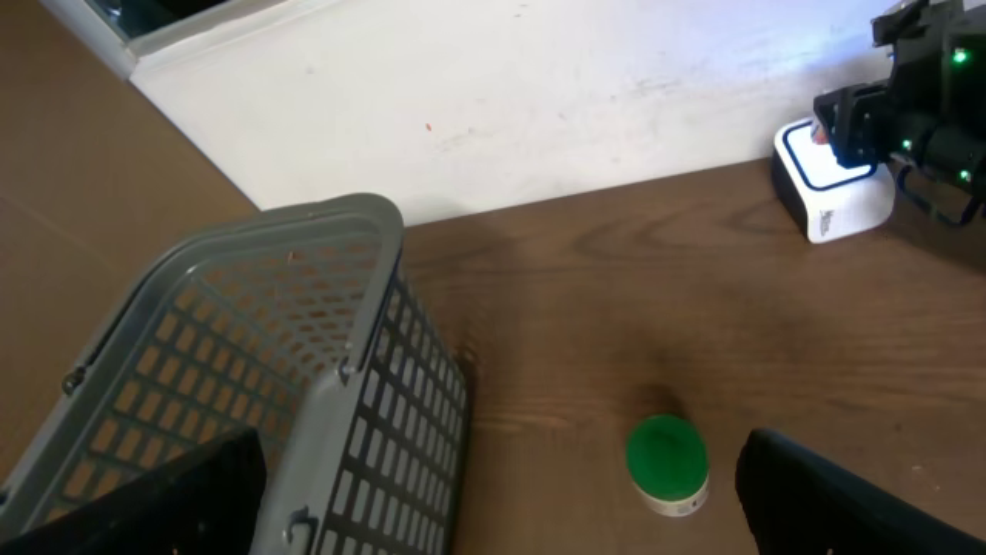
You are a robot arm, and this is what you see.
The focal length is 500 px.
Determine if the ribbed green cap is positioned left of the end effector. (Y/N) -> N
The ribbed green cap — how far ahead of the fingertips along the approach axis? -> approx. 0.240 m
